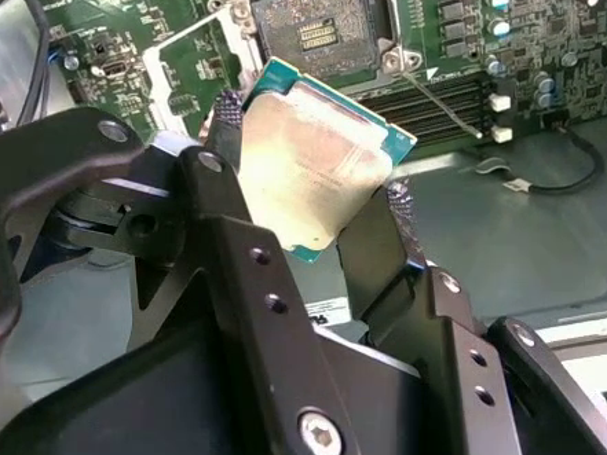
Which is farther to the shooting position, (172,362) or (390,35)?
(390,35)

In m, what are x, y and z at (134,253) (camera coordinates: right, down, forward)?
(-0.033, 0.005, 0.105)

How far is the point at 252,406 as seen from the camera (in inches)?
2.52

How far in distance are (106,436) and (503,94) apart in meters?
0.284

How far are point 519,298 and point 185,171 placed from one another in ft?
0.607

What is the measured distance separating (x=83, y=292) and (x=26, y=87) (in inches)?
5.02

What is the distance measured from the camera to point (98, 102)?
306 millimetres

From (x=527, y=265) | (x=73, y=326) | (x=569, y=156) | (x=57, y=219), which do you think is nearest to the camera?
(x=57, y=219)

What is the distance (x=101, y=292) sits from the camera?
30.8cm

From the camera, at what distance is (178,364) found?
69mm

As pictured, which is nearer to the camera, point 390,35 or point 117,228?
point 117,228

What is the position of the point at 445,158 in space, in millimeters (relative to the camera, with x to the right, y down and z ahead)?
(85, -42, 334)

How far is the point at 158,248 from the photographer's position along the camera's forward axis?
0.351 feet

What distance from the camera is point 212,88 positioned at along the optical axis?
0.303m

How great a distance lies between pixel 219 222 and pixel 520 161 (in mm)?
267

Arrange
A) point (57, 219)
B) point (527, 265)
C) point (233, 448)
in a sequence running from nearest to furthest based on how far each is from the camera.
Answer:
point (233, 448) → point (57, 219) → point (527, 265)

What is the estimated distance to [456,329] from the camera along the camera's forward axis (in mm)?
101

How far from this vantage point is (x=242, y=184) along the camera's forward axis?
150 millimetres

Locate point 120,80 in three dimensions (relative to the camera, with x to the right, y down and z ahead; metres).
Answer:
(-0.103, -0.083, 0.297)

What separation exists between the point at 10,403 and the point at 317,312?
0.663 feet

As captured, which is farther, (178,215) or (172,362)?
(178,215)

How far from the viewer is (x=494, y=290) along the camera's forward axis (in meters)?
0.248
